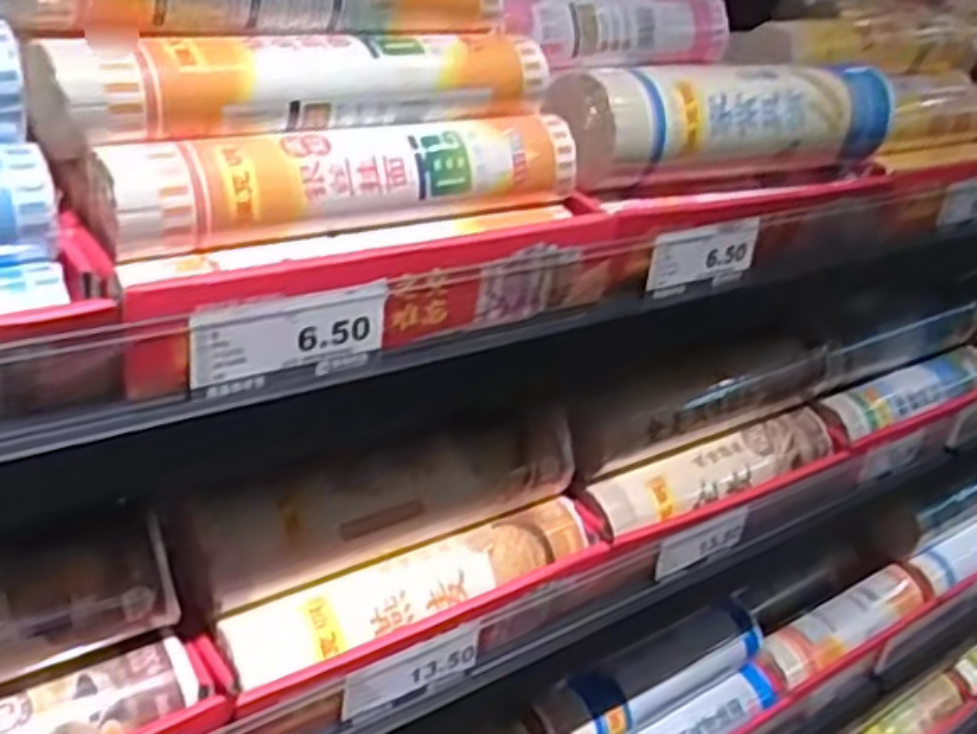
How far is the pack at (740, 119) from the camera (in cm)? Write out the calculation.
Edges: (569, 130), (895, 95)
Real size ≈ 19.4 cm
Size in pixels = √((895 − 569)² + (130 − 95)²) = 328 px
Focal length ≈ 980 px
Distance from the camera = focal length × real size ÷ size in pixels = 980 × 19.4 ÷ 328 = 58.0 cm
